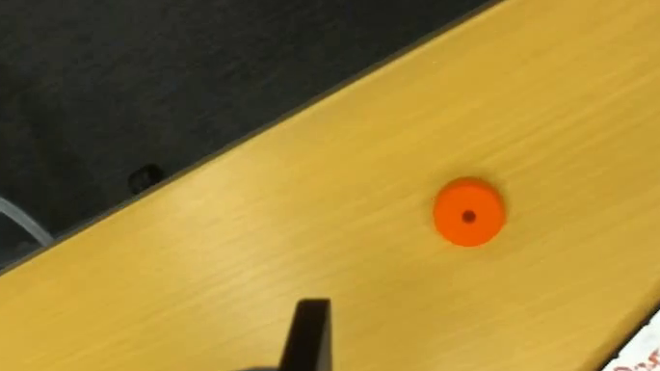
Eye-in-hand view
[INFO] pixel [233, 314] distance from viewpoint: 43.6 cm
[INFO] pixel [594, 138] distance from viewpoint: 35.5 cm
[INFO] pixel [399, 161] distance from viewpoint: 38.1 cm
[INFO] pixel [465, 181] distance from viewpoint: 37.3 cm
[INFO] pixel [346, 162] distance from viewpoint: 38.7 cm
